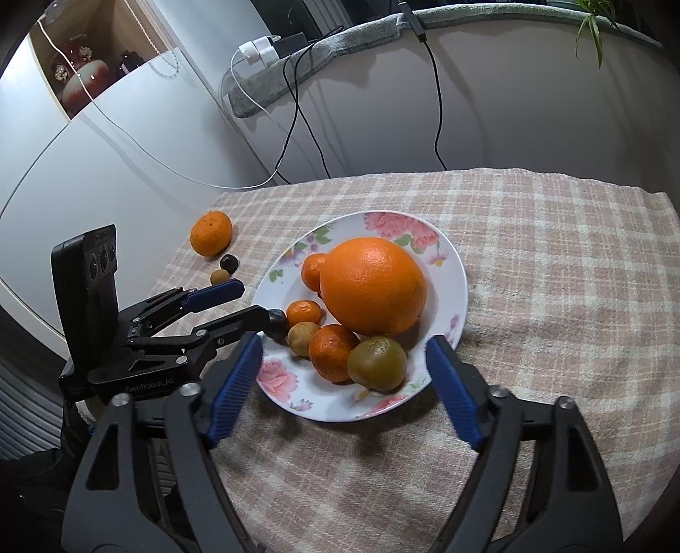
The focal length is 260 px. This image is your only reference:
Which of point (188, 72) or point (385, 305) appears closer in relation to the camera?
point (385, 305)

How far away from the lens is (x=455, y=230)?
0.223 metres

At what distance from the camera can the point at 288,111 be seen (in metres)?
0.463

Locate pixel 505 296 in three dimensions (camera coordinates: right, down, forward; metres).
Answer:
(0.121, 0.021, 0.166)

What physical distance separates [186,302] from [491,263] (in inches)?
10.26

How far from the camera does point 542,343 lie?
0.133 m

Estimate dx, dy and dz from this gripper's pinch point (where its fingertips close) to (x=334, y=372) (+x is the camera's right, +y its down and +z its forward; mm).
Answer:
(-6, 29, 27)

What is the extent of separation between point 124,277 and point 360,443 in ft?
1.680

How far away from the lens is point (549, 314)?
141mm

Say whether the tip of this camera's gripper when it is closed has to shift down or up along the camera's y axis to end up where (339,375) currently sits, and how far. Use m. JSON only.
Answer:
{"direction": "down", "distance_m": 0.031}

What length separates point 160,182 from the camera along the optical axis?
0.427m

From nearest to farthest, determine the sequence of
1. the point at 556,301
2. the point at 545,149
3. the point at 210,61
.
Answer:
the point at 556,301, the point at 545,149, the point at 210,61

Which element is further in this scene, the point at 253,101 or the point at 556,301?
the point at 253,101

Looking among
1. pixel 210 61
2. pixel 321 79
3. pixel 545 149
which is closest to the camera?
pixel 545 149

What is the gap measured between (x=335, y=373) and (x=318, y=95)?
0.464 meters

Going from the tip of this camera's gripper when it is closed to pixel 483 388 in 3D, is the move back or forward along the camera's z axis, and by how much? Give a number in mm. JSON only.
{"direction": "back", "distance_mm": 56}

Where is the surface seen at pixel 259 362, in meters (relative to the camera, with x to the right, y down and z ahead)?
(-0.038, 0.042, 0.110)

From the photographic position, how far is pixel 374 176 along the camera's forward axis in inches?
13.29

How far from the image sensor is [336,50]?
0.299 m

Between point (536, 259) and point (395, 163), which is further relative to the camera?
point (395, 163)

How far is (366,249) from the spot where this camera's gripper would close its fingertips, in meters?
0.058

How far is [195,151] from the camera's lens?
481 mm

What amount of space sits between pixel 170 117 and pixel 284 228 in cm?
40.9

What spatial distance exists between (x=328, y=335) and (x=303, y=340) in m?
0.031

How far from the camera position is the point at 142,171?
15.23 inches

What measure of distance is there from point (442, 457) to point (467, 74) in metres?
0.440

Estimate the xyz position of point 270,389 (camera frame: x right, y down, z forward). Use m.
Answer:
(-0.051, 0.085, 0.166)
